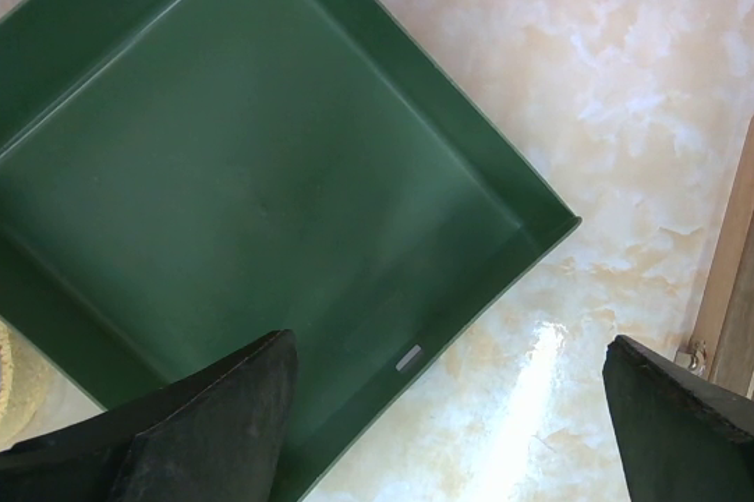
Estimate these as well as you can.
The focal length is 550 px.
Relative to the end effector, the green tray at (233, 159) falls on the left.
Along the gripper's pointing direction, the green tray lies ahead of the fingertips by 0.126 m.
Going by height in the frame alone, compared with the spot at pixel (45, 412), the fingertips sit higher.
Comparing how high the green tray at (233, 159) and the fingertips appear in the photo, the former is higher.
